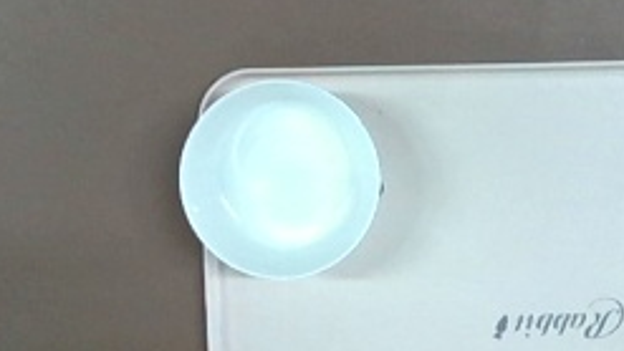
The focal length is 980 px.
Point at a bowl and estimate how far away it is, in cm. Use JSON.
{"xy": [281, 160], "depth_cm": 61.6}
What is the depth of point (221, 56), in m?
0.627
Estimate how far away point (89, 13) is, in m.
0.622
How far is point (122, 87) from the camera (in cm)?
62.8
